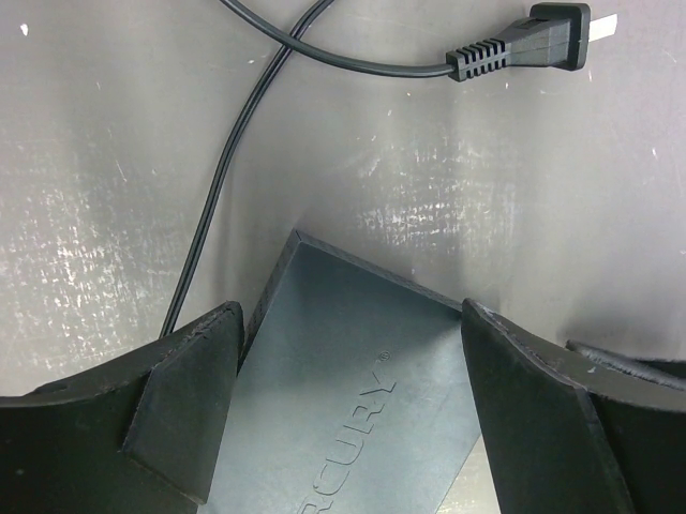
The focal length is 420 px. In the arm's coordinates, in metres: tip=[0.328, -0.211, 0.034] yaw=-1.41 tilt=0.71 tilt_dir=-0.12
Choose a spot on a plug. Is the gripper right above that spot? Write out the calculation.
Plug: pixel (551, 38)
Where the gripper would land: (351, 311)
Error right in the picture: about 0.065 m
Error up in the picture: about 0.091 m
Picture right, in the arm's axes = (cos(yaw), sin(yaw)) = (cos(-1.41), sin(-1.41)) = (0.160, -0.987)
Picture up, in the arm's axes = (-sin(yaw), cos(yaw)) = (0.987, 0.160)
Move = error right * picture right + error up * picture up = 0.065 * (0.160, -0.987) + 0.091 * (0.987, 0.160) = (0.100, -0.050) m
New position = tip + move = (0.328, -0.211) + (0.100, -0.050) = (0.428, -0.261) m
Length of the move = sqrt(0.100^2 + (-0.050)^2) = 0.112 m
Lined up (within 0.02 m)? 0.112 >= 0.02, so no
